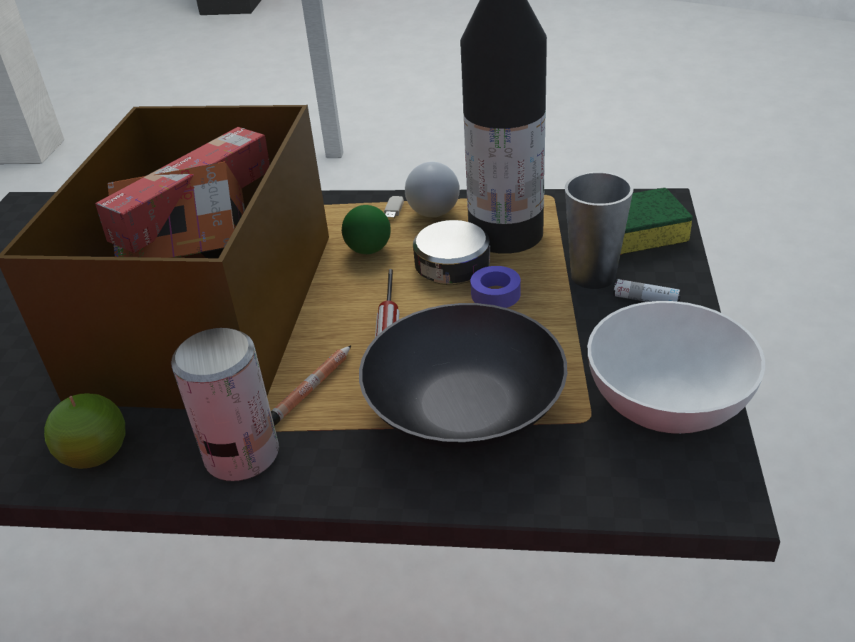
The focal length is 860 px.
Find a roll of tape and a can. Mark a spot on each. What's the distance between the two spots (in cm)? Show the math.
Roll of tape: pixel (496, 279), depth ≈ 93.1 cm
Can: pixel (451, 252), depth ≈ 93.1 cm
Offset across the image ≈ 5.7 cm
Depth offset = 93.1 - 93.1 = 0.0 cm
Distance = √(offset across the image² + depth offset²) = √(5.7² + 0.0²) = 5.7 cm
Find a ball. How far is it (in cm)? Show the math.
Location: (365, 229)
Edges: (348, 212), (383, 246)
Size in the image = √((383 - 348)² + (246 - 212)²) = 49 px
True size ≈ 5.4 cm
Depth = focal length × true size / size in the image = 860 × 5.4 / 49 = 94.8 cm
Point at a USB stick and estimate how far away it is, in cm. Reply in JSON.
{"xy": [394, 207], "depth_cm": 106.5}
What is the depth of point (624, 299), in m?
0.904
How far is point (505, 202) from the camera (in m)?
0.942
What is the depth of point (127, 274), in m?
0.721
